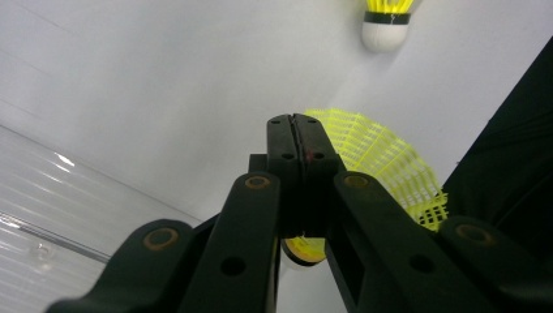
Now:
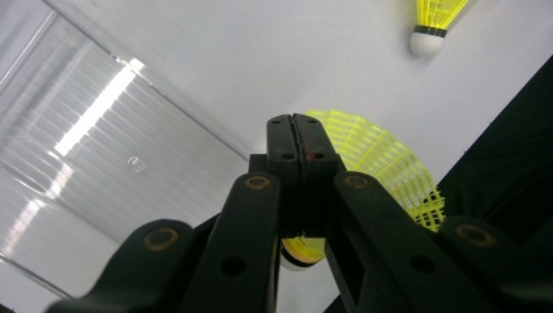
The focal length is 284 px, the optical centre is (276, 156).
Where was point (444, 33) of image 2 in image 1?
[405, 18]
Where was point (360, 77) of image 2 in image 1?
[303, 93]
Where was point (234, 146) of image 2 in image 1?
[158, 208]
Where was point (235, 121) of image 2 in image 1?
[151, 179]
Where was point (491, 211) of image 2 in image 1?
[501, 214]
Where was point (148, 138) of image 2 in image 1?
[49, 218]
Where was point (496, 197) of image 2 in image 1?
[507, 196]
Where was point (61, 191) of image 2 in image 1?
out of view
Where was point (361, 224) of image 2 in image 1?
on the gripper
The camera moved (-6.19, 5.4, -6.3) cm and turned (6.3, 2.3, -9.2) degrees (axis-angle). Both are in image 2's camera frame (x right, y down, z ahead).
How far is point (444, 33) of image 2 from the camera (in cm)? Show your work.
Same point in image 1: (405, 18)
Lens distortion: small
Without the rotation = (405, 18) rotated by (-6.3, -2.3, 9.2) degrees = (403, 76)
Disparity in y = 76 - 33 = 43 px
Pixels from centre = 76 - 156 = -80 px
Depth = (focal length × move down - pixels from centre × move ahead) / disparity = (284 × 5.4 - (-80) × (-6.3)) / 43 = (1533.6 - 504) / 43 = 1029.6 / 43 = 23.9 cm
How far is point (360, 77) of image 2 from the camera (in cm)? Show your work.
Same point in image 1: (303, 93)
Lens distortion: small
Without the rotation = (303, 93) rotated by (-6.3, -2.3, 9.2) degrees = (298, 129)
Disparity in x = 298 - 360 = -62 px
Pixels from centre = 298 - 276 = 22 px
Depth = (focal length × move right - pixels from centre × move ahead) / disparity = (284 × (-6.19) - 22 × (-6.3)) / (-62) = (-1757.96 - (-138.6)) / (-62) = -1619.36 / (-62) = 26.1 cm
